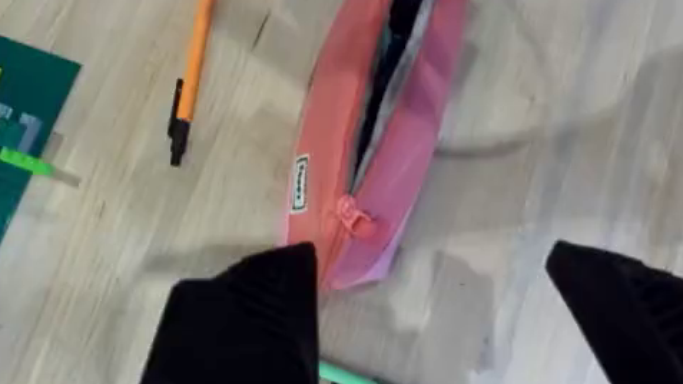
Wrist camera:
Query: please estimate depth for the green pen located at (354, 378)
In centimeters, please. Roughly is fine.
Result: 34 centimeters.
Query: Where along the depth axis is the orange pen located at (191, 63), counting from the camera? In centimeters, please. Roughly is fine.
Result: 38 centimeters.
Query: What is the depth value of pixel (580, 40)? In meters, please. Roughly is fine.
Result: 0.42 meters.
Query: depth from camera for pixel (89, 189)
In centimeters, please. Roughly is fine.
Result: 36 centimeters.
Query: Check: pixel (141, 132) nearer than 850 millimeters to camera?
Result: Yes.
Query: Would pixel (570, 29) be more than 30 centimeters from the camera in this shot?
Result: Yes.
